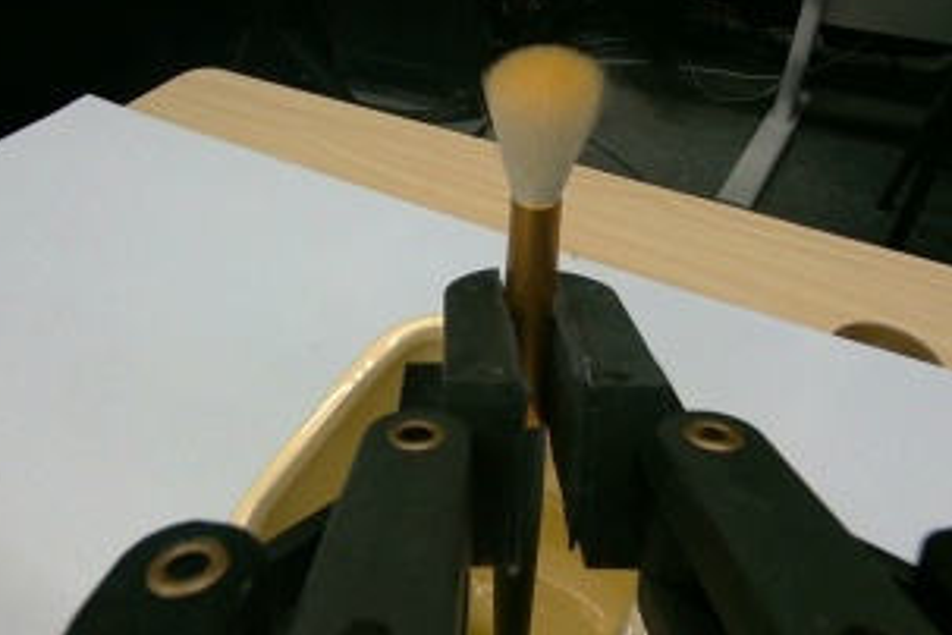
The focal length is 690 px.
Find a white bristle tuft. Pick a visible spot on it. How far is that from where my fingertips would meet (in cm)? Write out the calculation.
Where the fingertips would meet: at (517, 325), depth ≈ 11.2 cm
White bristle tuft: at (545, 80), depth ≈ 8.1 cm
Ahead = object depth - fingertip depth = 8.1 - 11.2 = -3.1 cm
Right of the fingertips ≈ 0.1 cm
Down from the fingertips ≈ -3.1 cm
Straight-line distance = √(ahead² + right² + down²) = √((-3.1)² + 0.1² + (-3.1)²) = 4.4 cm
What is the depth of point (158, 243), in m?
0.381
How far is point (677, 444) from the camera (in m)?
0.067
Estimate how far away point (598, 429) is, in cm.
7.4
